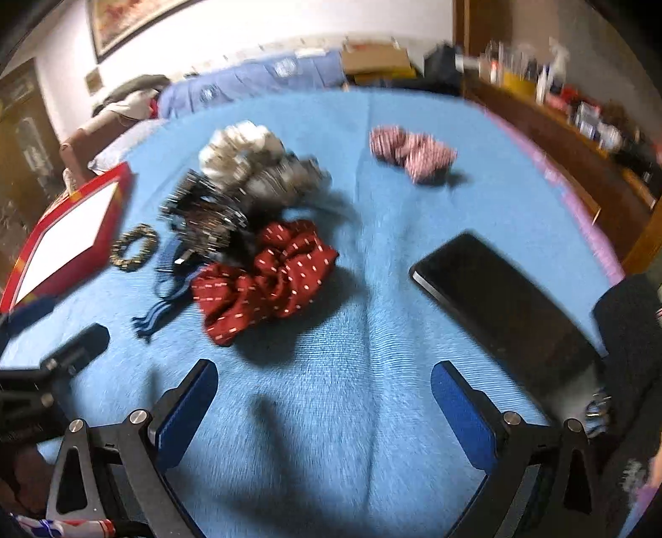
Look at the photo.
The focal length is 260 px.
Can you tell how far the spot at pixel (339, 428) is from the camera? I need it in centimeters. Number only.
11

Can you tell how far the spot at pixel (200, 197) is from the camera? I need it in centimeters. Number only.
15

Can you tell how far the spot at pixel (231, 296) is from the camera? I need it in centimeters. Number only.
13

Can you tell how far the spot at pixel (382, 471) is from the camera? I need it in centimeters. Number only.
9

